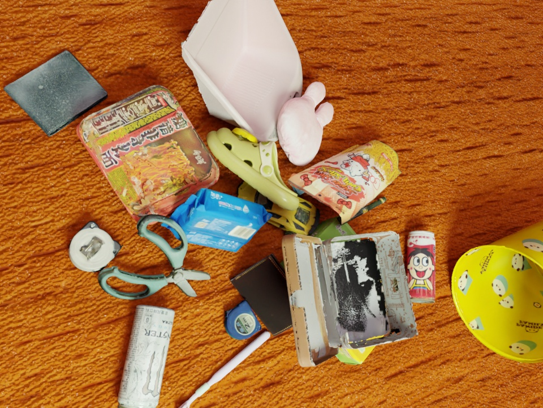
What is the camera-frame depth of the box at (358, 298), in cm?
79.2
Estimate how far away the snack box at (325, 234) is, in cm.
90.7
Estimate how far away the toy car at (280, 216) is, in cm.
90.8
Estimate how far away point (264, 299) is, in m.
0.837
